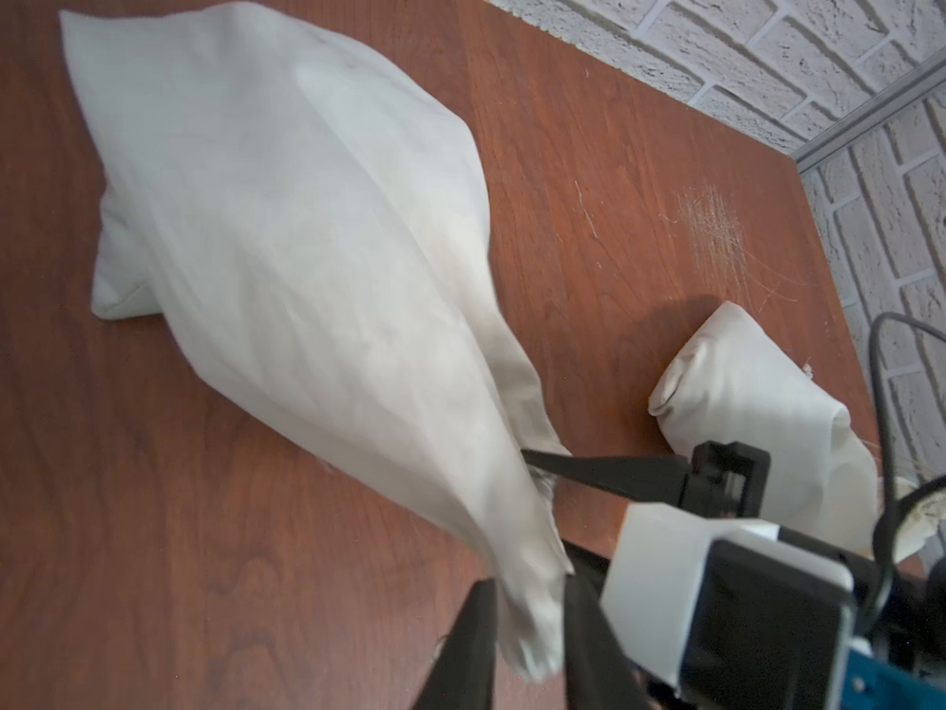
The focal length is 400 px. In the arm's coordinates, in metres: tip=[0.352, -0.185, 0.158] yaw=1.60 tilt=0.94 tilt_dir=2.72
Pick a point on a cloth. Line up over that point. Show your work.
Cloth: at (295, 213)
Spot straight below the gripper: (394, 553)
Offset right in the image: about -0.065 m
Offset up in the image: about 0.095 m
Image right, in the arm's axes = (cos(yaw), sin(yaw)) = (cos(1.60), sin(1.60)) = (-0.029, 1.000)
Image up, in the arm's axes = (-sin(yaw), cos(yaw)) = (-1.000, -0.029)
Move = offset right * image right + offset up * image up = -0.065 * (-0.029, 1.000) + 0.095 * (-1.000, -0.029) = (-0.093, -0.068) m
Target = tip + move = (0.352, -0.185) + (-0.093, -0.068) = (0.259, -0.253) m
Distance to move = sqrt((-0.093)^2 + (-0.068)^2) = 0.115 m
Lined up already (within 0.02 m)? 0.115 >= 0.02, so no
